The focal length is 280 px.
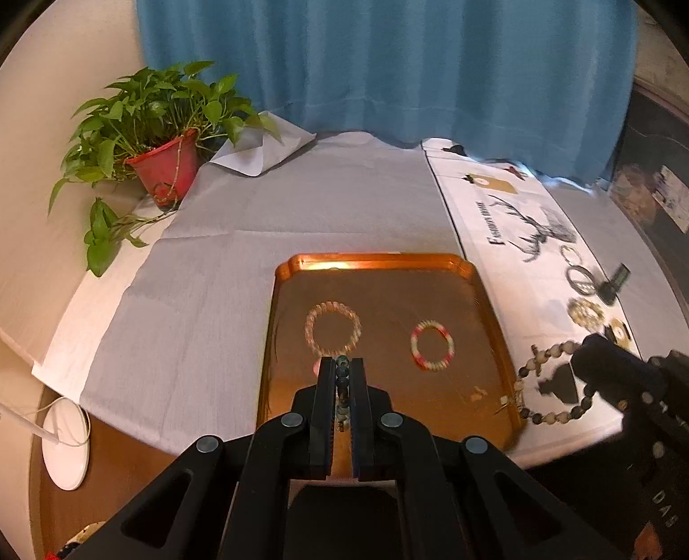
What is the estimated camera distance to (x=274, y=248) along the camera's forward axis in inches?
14.88

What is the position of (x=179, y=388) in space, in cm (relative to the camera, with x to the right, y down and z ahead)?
(-17.7, 11.4, 24.1)

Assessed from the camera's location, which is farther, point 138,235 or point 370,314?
point 138,235

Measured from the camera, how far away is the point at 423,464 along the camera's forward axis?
58 mm

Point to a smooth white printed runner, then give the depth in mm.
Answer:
(502, 241), 390 mm

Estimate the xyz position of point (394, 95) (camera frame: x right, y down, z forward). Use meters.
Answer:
(0.114, -0.423, 0.521)

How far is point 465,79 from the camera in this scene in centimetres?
47.8

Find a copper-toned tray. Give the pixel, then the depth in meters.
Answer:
(377, 261), 0.349 meters

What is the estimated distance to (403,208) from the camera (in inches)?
17.36

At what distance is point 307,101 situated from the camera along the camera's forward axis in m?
0.522

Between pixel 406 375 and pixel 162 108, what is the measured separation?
54.8 centimetres

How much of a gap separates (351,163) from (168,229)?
1.286ft

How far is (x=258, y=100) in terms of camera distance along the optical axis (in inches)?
19.77

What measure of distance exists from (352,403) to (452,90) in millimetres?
707

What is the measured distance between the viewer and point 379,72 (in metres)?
0.496

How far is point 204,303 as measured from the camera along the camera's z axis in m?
0.317

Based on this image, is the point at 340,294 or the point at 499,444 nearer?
the point at 499,444

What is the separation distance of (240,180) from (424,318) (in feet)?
1.482

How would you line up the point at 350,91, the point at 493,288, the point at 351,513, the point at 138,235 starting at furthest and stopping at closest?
1. the point at 350,91
2. the point at 138,235
3. the point at 493,288
4. the point at 351,513
